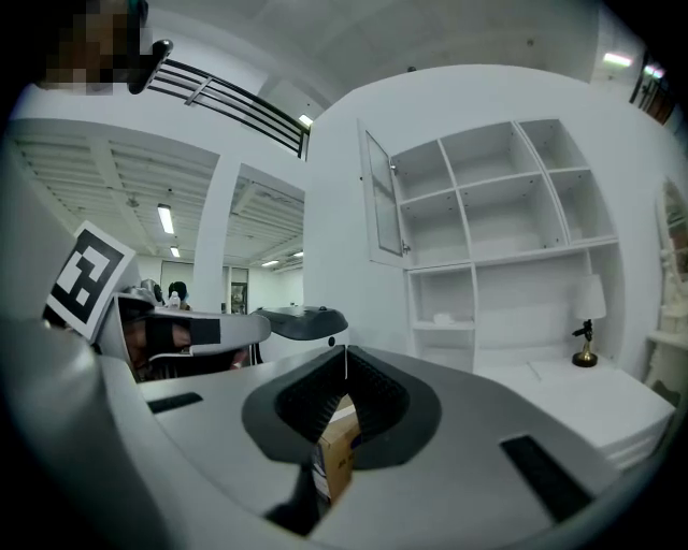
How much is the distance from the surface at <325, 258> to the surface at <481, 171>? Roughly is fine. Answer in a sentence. The real-world distance between the surface at <325, 258> and the surface at <481, 171> is approximately 56 inches.
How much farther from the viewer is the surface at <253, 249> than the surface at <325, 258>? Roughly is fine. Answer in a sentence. How much farther the surface at <253, 249> is than the surface at <325, 258> from the camera: 117 inches.
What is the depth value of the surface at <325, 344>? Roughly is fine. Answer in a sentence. The depth at the surface at <325, 344> is 32 inches.
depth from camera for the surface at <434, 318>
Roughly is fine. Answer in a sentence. The surface at <434, 318> has a depth from the camera of 26 inches.
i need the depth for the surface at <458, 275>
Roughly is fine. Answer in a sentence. From the viewpoint of this photo, the surface at <458, 275> is 30 inches away.
